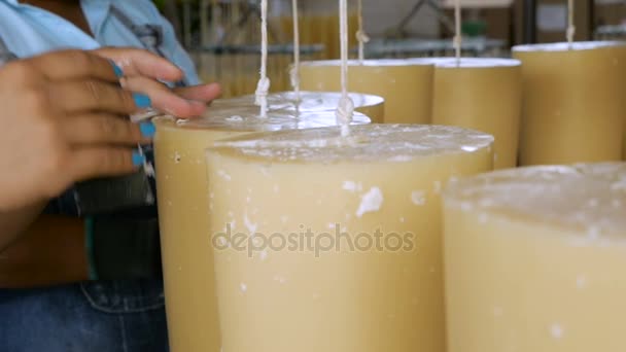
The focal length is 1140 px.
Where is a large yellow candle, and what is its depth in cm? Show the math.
Position in the image: (313, 102)
Edges: (216, 100), (383, 104)
Size in the image = sqrt((383 - 216)**2 + (104 - 100)**2) = 167 px
Real size ~ 14.5 cm
Depth = focal length * real size / size in the image = 1140 * 14.5 / 167 = 99.0 cm
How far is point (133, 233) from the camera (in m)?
1.240
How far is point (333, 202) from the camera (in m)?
0.740
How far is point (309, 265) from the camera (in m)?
0.757
